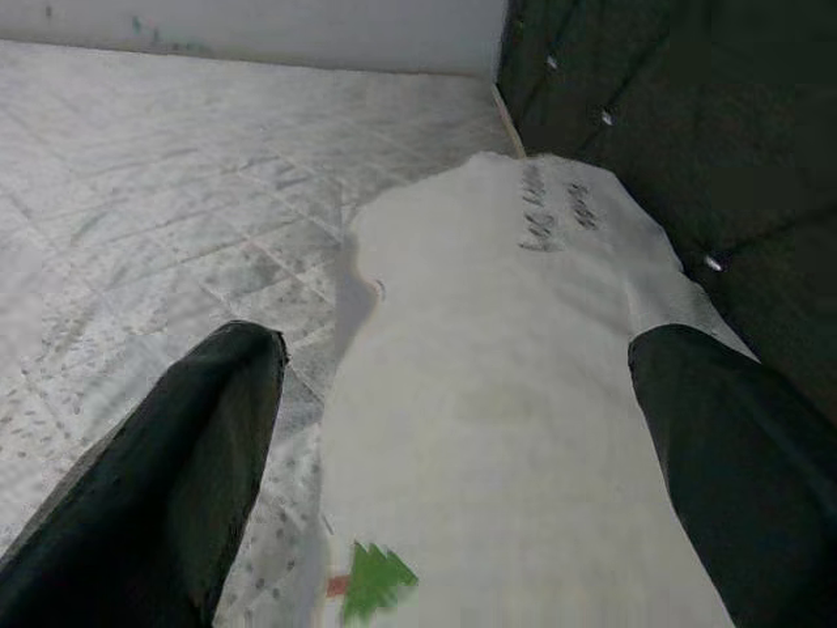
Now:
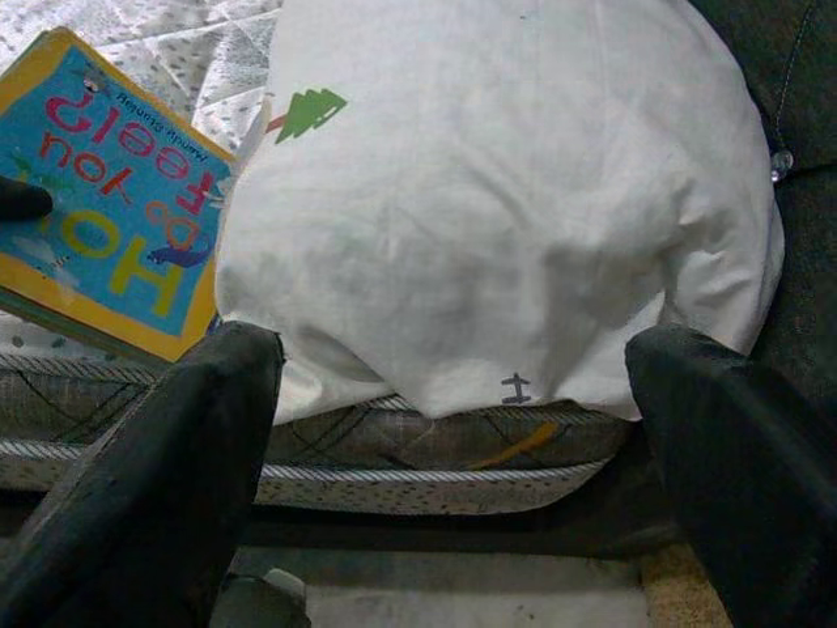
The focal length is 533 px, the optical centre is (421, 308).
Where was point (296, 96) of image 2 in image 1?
[357, 547]
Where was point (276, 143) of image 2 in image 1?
[341, 623]
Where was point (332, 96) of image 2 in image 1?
[399, 564]
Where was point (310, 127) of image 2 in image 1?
[378, 609]
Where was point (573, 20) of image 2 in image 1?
[660, 470]
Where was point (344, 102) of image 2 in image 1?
[413, 578]
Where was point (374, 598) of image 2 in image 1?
out of view
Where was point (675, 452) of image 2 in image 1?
on the gripper
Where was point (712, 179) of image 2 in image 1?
out of view
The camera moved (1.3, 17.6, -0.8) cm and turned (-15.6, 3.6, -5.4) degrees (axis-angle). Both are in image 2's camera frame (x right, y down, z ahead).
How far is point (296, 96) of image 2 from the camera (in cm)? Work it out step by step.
Same point in image 1: (357, 547)
Lens distortion: small
Corrected for the turn = (357, 547) rotated by (15.6, -3.6, 5.4) degrees = (315, 382)
Disparity in y = 382 - 96 = 286 px
Pixels from centre = 382 - 308 = 74 px
Depth = (focal length * move down - pixels from centre * move ahead) / disparity = (533 * 17.6 - 74 * (-0.8)) / 286 = (9380.8 - (-59.2)) / 286 = 9440 / 286 = 33.0 cm
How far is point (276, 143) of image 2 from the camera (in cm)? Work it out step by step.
Same point in image 1: (341, 623)
Lens distortion: small
Corrected for the turn = (341, 623) rotated by (15.6, -3.6, 5.4) degrees = (297, 444)
Disparity in y = 444 - 143 = 301 px
Pixels from centre = 444 - 308 = 136 px
Depth = (focal length * move down - pixels from centre * move ahead) / disparity = (533 * 17.6 - 136 * (-0.8)) / 301 = (9380.8 - (-108.8)) / 301 = 9489.6 / 301 = 31.5 cm
